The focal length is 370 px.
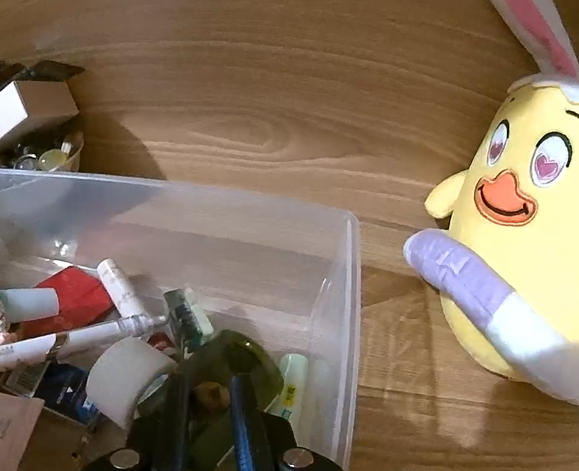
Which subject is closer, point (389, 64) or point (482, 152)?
point (482, 152)

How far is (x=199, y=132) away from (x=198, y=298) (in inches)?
5.47

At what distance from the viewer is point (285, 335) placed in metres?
0.211

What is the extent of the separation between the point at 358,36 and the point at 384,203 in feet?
0.439

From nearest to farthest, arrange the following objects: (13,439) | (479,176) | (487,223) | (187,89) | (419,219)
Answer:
(13,439)
(487,223)
(479,176)
(187,89)
(419,219)

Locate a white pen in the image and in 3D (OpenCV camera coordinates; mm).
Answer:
[18, 356], at (-113, 49, 122)

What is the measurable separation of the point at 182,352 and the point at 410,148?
220 millimetres

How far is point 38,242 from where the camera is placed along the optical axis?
8.62 inches

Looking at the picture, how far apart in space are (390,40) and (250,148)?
0.456ft

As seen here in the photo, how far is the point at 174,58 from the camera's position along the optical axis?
25.2 cm

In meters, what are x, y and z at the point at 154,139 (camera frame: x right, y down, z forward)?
(-0.108, -0.083, 0.293)

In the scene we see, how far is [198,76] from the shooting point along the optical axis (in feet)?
0.854

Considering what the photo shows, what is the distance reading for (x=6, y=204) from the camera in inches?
7.90

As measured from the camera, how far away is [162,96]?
27.1cm

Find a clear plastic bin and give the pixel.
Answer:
[163, 189]

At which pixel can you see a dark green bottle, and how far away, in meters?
(248, 362), 0.148 meters

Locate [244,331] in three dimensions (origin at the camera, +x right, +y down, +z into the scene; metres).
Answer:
(-0.026, 0.055, 0.209)

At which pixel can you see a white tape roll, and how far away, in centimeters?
(127,377), 12.9 centimeters

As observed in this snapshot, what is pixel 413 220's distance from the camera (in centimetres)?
30.8

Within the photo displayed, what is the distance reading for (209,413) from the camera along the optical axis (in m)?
0.122

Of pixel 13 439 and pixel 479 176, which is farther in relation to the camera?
pixel 479 176
